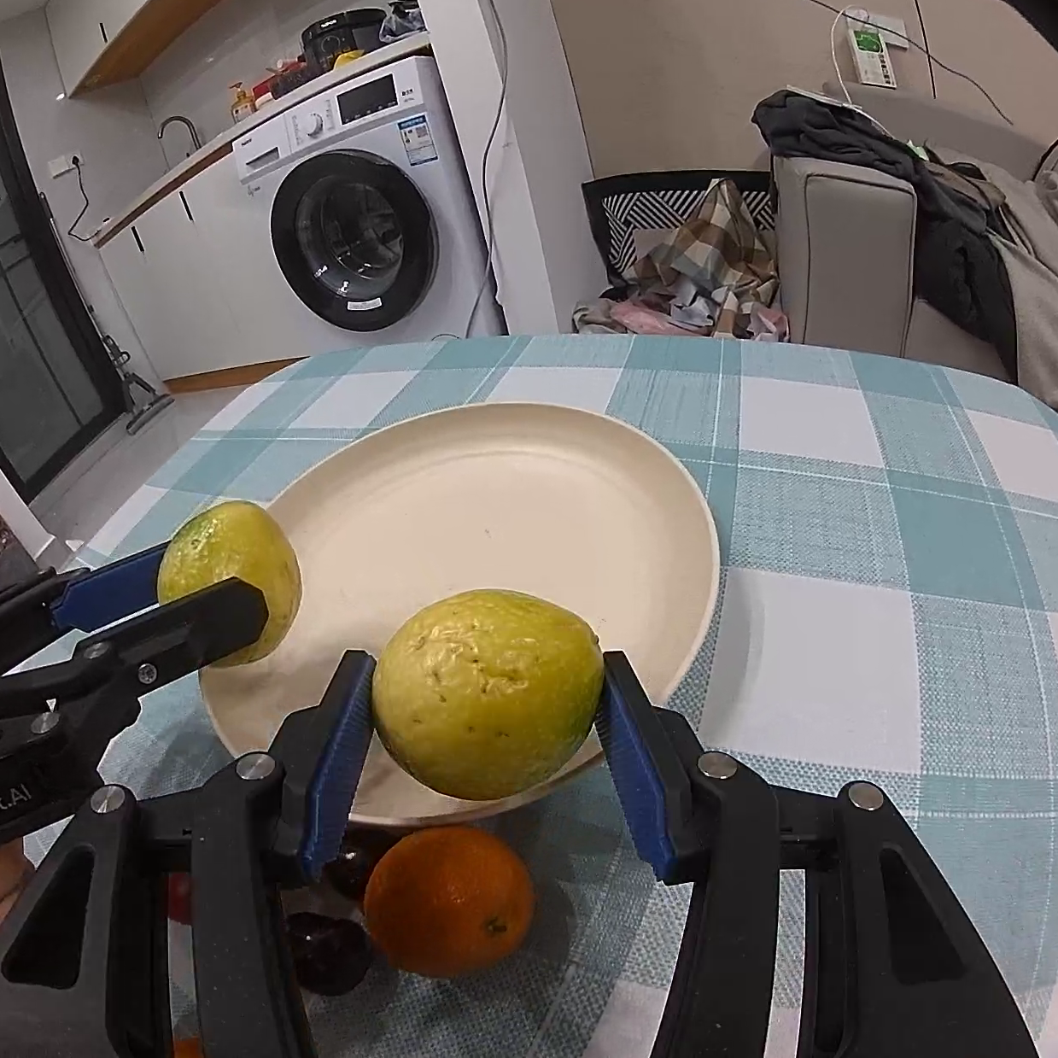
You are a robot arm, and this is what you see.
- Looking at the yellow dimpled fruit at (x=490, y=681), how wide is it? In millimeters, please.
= 46
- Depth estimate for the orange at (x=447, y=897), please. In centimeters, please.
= 9.2
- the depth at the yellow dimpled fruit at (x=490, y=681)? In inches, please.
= 3.8
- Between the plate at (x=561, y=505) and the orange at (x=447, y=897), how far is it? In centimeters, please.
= 16.0
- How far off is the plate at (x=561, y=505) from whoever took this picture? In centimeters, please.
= 21.8
